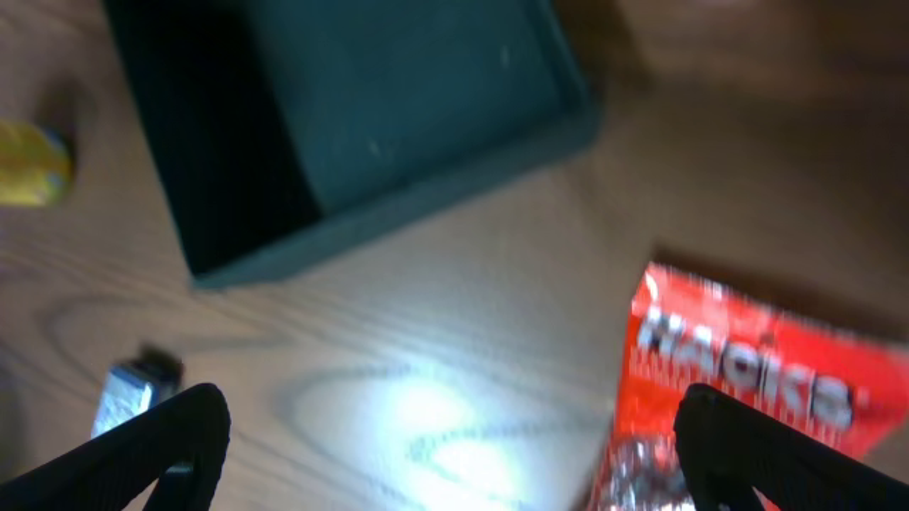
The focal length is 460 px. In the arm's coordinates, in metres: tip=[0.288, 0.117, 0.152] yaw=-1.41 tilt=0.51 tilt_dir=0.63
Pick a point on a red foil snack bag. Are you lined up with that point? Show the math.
Red foil snack bag: at (797, 368)
Where the gripper would land: (524, 322)
Gap right in the picture ≈ 0.122 m
Gap up in the picture ≈ -0.013 m
Picture right, in the arm's axes = (cos(yaw), sin(yaw)) = (cos(-1.41), sin(-1.41)) = (0.160, -0.987)
Picture up, in the arm's axes = (-sin(yaw), cos(yaw)) = (0.987, 0.160)
Move = gap right × picture right + gap up × picture up = 0.122 × (0.160, -0.987) + (-0.013) × (0.987, 0.160) = (0.007, -0.122) m
New position = tip + move = (0.288, 0.117) + (0.007, -0.122) = (0.295, -0.005) m
Length of the move = √(0.007² + (-0.122)²) = 0.122 m
Lined up (within 0.02 m)? 0.122 ≥ 0.02, so no
